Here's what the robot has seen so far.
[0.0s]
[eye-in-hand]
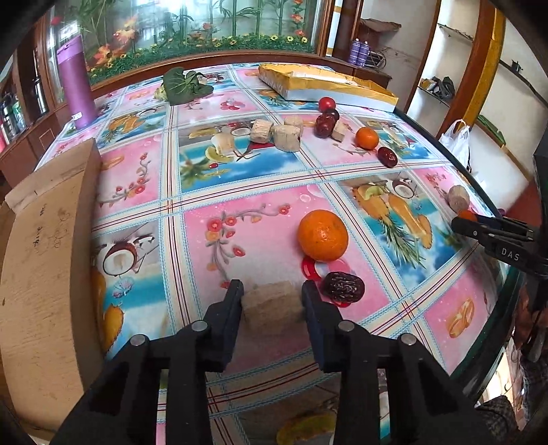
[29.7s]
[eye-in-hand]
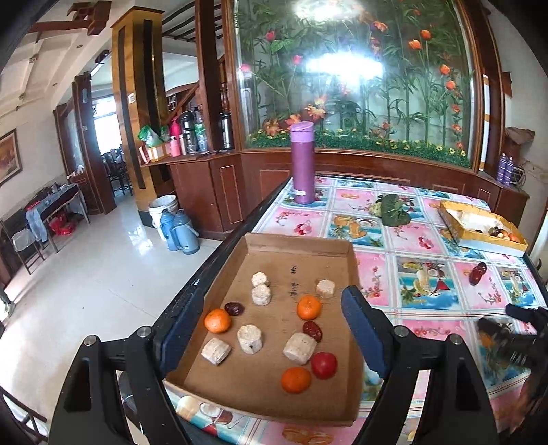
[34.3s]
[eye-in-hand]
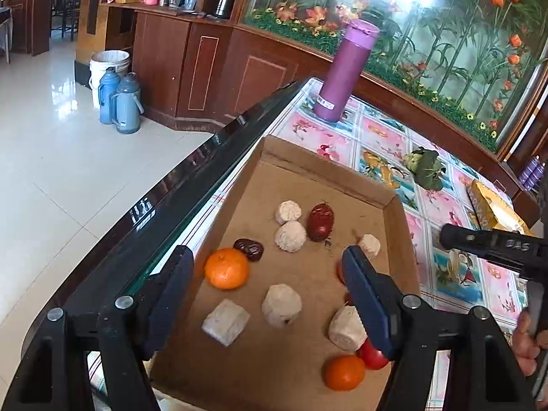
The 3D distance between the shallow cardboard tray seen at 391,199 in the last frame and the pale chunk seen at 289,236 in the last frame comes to 0.184 m.
